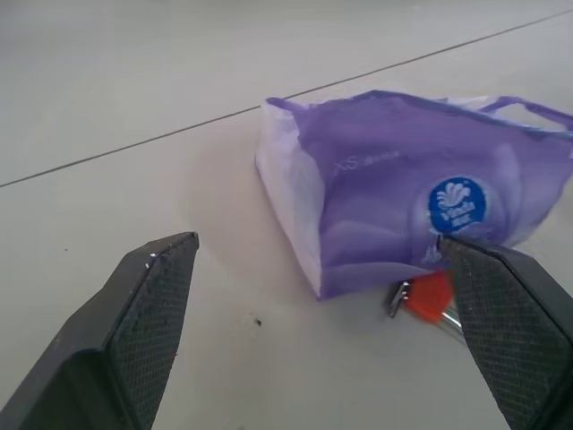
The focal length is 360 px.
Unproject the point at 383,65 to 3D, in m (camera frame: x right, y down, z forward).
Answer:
(0.077, -0.120, 0.278)

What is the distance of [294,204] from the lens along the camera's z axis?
142mm

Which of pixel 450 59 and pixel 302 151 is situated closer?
pixel 302 151

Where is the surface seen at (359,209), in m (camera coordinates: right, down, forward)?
(0.028, -0.003, 0.136)

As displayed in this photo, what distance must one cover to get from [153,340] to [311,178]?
0.281 feet

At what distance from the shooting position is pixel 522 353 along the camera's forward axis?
2.61 inches

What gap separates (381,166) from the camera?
5.32 inches

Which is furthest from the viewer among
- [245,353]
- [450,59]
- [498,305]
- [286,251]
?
[450,59]

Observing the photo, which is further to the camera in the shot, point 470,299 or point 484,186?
point 484,186

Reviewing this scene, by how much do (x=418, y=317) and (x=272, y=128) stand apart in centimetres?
10.3

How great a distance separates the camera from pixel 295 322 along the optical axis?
0.140 m

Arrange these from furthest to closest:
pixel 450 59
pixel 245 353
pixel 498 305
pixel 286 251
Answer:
pixel 450 59
pixel 286 251
pixel 245 353
pixel 498 305

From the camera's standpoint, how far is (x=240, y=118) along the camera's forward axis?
0.684 ft

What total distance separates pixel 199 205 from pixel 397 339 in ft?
0.343

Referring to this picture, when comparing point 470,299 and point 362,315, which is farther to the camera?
point 362,315

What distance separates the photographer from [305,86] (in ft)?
0.790

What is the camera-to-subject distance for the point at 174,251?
83mm

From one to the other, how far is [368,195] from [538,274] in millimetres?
72

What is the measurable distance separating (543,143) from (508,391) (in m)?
0.115

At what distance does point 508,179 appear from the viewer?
141 mm

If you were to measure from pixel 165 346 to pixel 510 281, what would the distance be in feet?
0.237

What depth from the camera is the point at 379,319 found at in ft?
0.487

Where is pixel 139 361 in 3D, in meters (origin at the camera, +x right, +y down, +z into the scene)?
(-0.027, 0.026, 0.064)
